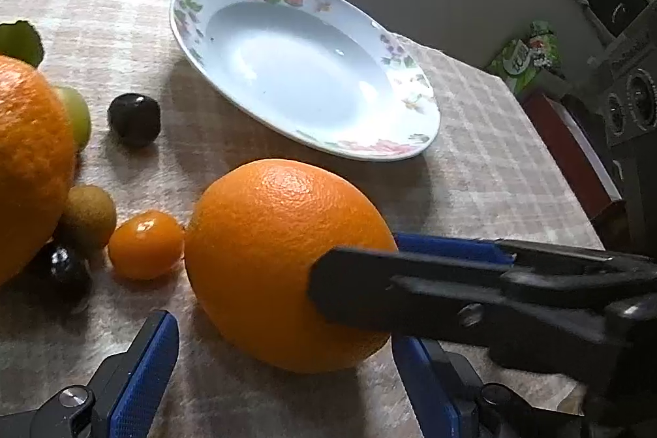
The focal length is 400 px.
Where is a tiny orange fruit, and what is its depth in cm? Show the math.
Pixel: (144, 247)
Endpoints: (133, 216), (161, 276)
Size in the image = √((161 - 133)² + (276 - 216)²) = 66 px
Real size ≈ 2.3 cm
Distance from the camera = focal length · real size / size in the image = 400 · 2.3 / 66 = 13.9 cm
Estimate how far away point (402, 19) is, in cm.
69.3
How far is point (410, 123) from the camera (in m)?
0.232
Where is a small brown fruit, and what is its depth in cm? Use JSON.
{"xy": [90, 212], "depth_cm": 12.4}
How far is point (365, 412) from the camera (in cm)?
14.5
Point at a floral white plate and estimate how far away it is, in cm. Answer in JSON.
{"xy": [282, 47], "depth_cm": 25.4}
